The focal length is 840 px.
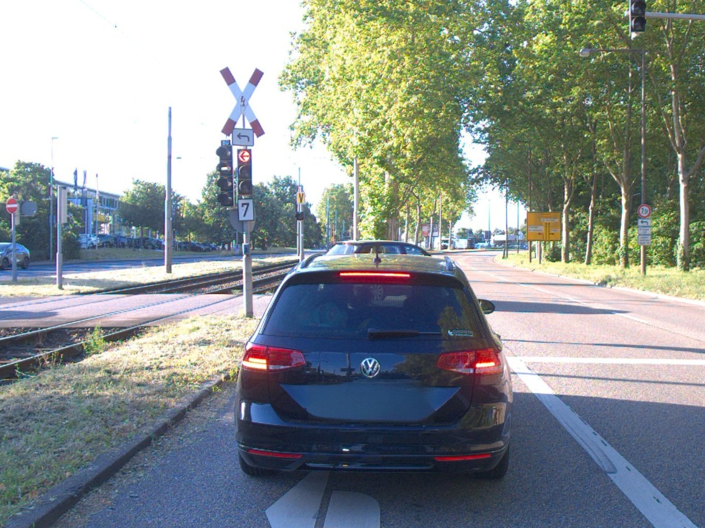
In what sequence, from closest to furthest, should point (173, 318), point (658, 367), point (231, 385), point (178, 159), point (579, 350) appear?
1. point (231, 385)
2. point (658, 367)
3. point (579, 350)
4. point (173, 318)
5. point (178, 159)

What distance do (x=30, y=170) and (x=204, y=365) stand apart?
71843 millimetres

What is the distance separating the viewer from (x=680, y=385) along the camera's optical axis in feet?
30.4

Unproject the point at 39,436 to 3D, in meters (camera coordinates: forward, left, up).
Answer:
(6.16, 2.23, -1.17)

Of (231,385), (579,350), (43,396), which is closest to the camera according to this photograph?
(43,396)

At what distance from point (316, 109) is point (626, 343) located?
41184mm

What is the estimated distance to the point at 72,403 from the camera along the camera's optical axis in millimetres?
7454

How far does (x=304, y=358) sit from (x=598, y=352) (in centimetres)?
851

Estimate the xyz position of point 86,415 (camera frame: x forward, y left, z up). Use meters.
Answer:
(6.93, 2.13, -1.16)

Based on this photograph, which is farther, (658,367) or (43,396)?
(658,367)

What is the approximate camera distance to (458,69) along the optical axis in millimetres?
34512

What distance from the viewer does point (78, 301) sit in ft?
77.4

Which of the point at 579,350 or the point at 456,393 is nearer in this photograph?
the point at 456,393

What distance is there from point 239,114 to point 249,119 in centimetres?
21

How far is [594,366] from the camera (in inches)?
426

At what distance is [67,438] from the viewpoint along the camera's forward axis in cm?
622

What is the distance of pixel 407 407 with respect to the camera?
4.71 meters

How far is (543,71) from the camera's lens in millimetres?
46790

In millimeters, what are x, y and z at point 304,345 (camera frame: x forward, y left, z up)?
(4741, 269, -438)

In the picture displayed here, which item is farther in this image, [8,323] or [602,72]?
[602,72]

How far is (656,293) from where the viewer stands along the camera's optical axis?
2951 centimetres

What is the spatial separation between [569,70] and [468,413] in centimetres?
4817

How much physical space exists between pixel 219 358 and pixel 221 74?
267 inches
